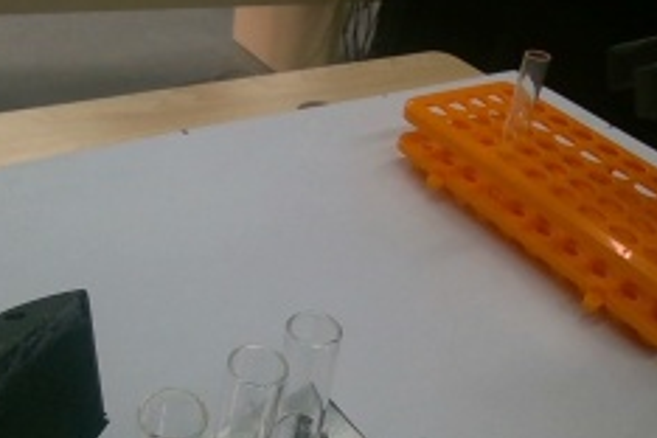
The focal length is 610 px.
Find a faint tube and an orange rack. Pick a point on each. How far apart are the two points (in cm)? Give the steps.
Faint tube: at (256, 369), depth: about 14.7 cm
Orange rack: at (624, 231), depth: about 35.9 cm
Offset in the image plane: about 19.9 cm
Depth offset = 35.9 - 14.7 = 21.2 cm
Total distance = sqrt(offset in the image plane^2 + depth offset^2) = sqrt(19.9^2 + 21.2^2) = 29.1 cm
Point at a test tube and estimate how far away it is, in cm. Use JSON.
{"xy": [310, 327], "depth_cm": 15.9}
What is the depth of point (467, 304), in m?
0.357
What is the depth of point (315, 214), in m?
0.396
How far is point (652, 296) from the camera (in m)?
0.335
